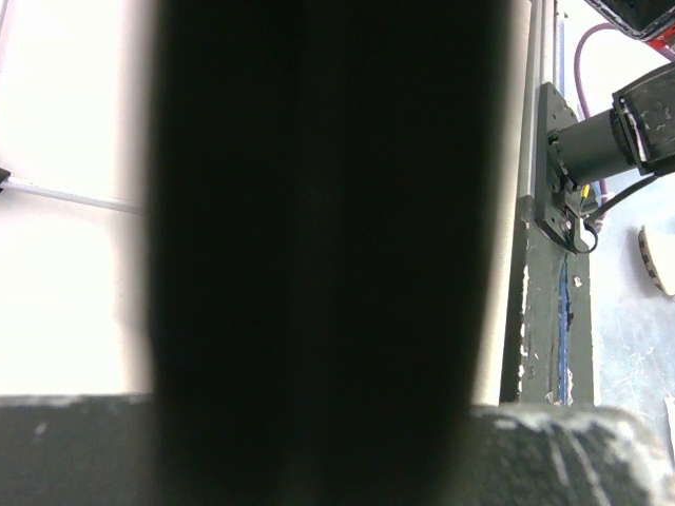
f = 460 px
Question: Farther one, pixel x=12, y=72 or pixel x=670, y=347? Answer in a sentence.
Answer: That's pixel x=670, y=347.

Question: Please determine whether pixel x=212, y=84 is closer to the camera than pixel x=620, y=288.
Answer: yep

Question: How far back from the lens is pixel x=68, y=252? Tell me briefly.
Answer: 17.0 cm or so.

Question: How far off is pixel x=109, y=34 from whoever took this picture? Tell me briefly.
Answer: Maybe 20.3 cm.

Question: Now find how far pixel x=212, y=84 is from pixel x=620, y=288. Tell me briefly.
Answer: Looks like 48.8 cm.

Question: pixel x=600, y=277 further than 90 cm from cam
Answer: nope

